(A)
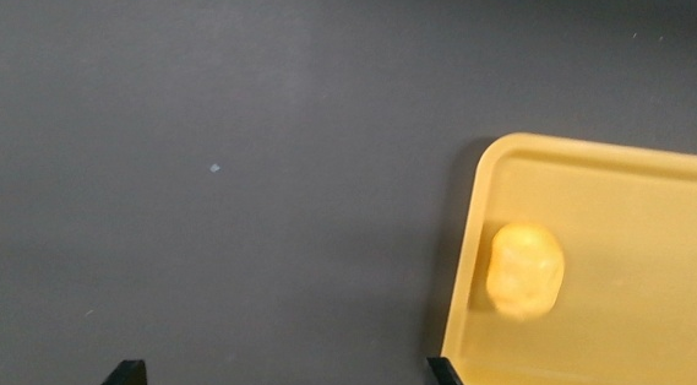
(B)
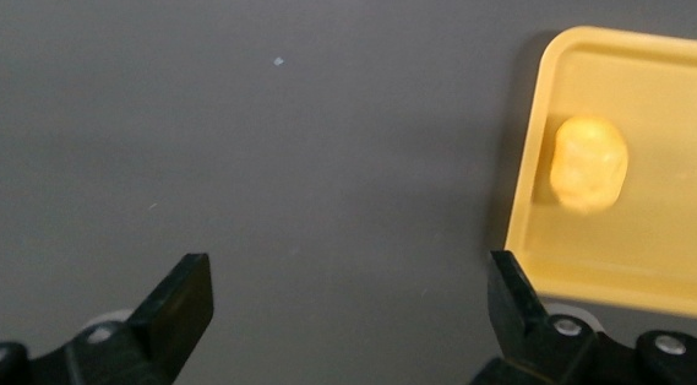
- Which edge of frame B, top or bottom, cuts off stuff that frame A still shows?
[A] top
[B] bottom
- [A] top
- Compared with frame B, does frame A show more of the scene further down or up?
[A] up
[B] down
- [A] up
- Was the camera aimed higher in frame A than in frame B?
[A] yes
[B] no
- [A] yes
